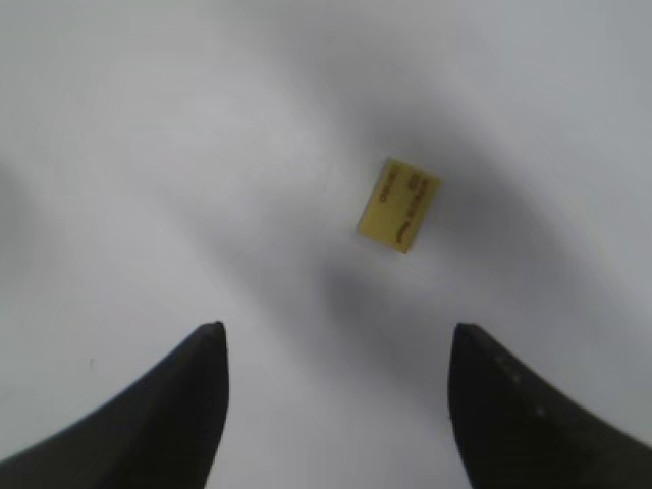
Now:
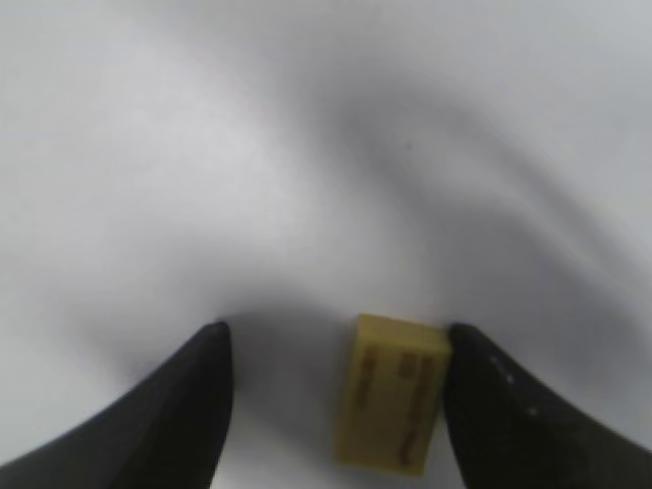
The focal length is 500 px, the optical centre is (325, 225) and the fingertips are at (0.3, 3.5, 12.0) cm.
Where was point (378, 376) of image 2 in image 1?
[396, 184]
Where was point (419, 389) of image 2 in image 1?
[417, 197]
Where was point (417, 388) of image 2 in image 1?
[416, 197]
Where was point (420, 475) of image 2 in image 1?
[406, 251]
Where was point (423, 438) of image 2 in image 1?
[413, 228]
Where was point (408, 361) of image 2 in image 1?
[414, 179]
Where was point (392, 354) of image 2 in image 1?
[407, 173]
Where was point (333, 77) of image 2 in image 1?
out of view
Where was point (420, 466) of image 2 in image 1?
[407, 245]
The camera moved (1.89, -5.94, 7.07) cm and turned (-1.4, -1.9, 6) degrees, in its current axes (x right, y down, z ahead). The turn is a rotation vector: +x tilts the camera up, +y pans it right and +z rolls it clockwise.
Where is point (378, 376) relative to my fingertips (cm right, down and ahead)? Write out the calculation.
Same point in image 1: (396, 184)
Lens distortion: small
With the camera's turn undone = (396, 184) rotated by (1.4, 1.9, -6) degrees = (408, 163)
Disparity in y = 163 - 376 = -213 px
Pixels from centre = 163 - 225 = -62 px
Depth = (focal length * move down - pixels from centre * move ahead) / disparity = (500 * (-5.94) - (-62) * 7.07) / (-213) = (-2970 - (-438.34)) / (-213) = -2531.66 / (-213) = 11.9 cm
Right of the camera = (x - centre x) * depth / focal length = (378 - 325) * 11.9 / 500 = 1.3 cm
Down from the camera = (y - centre y) * depth / focal length = (376 - 225) * 11.9 / 500 = 3.6 cm
From the fingertips = (right, down, depth) - fingertips = (1.3, 3.6, 11.9) - (0.3, 3.5, 12.0) = (1.0, 0.1, -0.1) cm
Is that point where the fingertips would close? yes
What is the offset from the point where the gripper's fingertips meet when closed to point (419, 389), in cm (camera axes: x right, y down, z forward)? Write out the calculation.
Same point in image 1: (417, 197)
Lens distortion: small
With the camera's turn undone = (417, 197) rotated by (1.4, 1.9, -6) degrees = (430, 174)
Disparity in y = 174 - 389 = -215 px
Pixels from centre = 174 - 225 = -51 px
Depth = (focal length * move down - pixels from centre * move ahead) / disparity = (500 * (-5.94) - (-51) * 7.07) / (-215) = (-2970 - (-360.57)) / (-215) = -2609.43 / (-215) = 12.1 cm
Right of the camera = (x - centre x) * depth / focal length = (419 - 325) * 12.1 / 500 = 2.3 cm
Down from the camera = (y - centre y) * depth / focal length = (389 - 225) * 12.1 / 500 = 4.0 cm
From the fingertips = (right, down, depth) - fingertips = (2.3, 4.0, 12.1) - (0.3, 3.5, 12.0) = (2.0, 0.5, 0.1) cm
Is that point where the fingertips would close? yes
